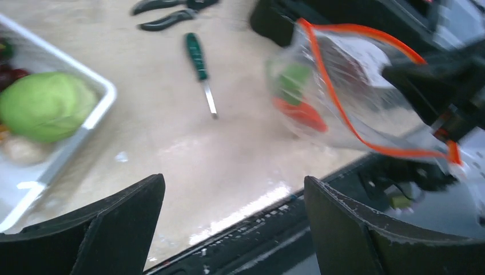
### Determine the left-right offset of the white basket at pixel (86, 134) from the fingertips.
193 mm left

### Along the gripper's pointing direction, how far is the fingertip plane from the white basket at pixel (86, 134)?
about 128 mm

### Left or right of the claw is the cabbage at pixel (47, 106)?
left

### Along the approach direction, how far must the gripper still advance to reach the cabbage at pixel (47, 106)?
about 137 mm

### How distant is the green-handled screwdriver at pixel (198, 63) from the gripper fingertips?
about 342 mm

